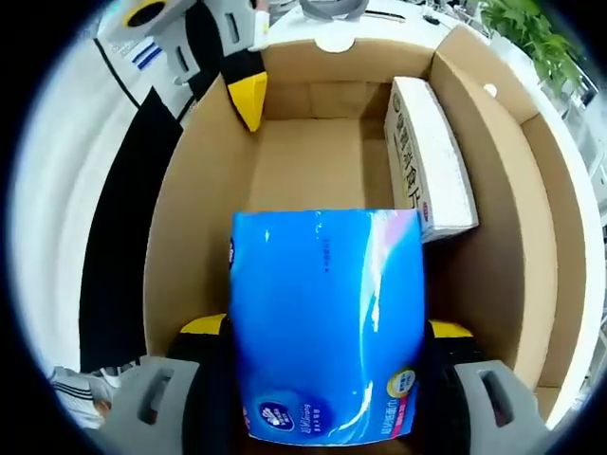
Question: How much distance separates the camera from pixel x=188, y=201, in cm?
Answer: 8.8 cm

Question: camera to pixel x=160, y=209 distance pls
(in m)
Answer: 0.069 m

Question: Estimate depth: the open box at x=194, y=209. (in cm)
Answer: 9.4 cm

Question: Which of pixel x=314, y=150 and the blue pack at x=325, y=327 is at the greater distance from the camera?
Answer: Pixel x=314, y=150

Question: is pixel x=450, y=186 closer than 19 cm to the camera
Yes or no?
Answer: Yes

